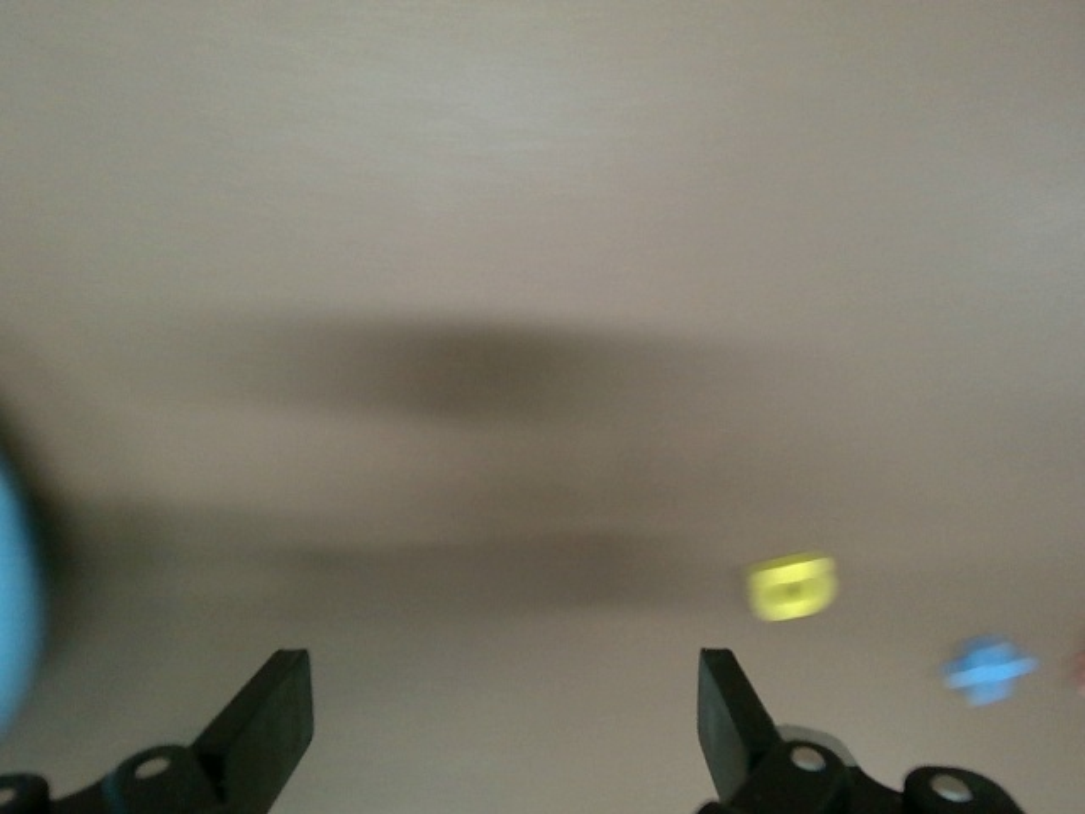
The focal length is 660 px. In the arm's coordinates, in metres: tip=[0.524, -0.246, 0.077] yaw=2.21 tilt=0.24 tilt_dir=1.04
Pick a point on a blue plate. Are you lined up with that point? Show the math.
Blue plate: at (21, 575)
Going straight down, the gripper lands at: (498, 513)
Gap right in the image: about -0.151 m
Gap up in the image: about 0.001 m
Image right, in the arm's axes = (cos(yaw), sin(yaw)) = (cos(2.21), sin(2.21)) = (-0.597, 0.803)
Image up, in the arm's axes = (-sin(yaw), cos(yaw)) = (-0.803, -0.597)
Move = gap right * image right + gap up * image up = -0.151 * (-0.597, 0.803) + 0.001 * (-0.803, -0.597) = (0.089, -0.122) m
New position = tip + move = (0.524, -0.246) + (0.089, -0.122) = (0.613, -0.368) m
Length of the move = sqrt(0.089^2 + (-0.122)^2) = 0.151 m
Lined up (within 0.02 m)? 0.151 >= 0.02, so no
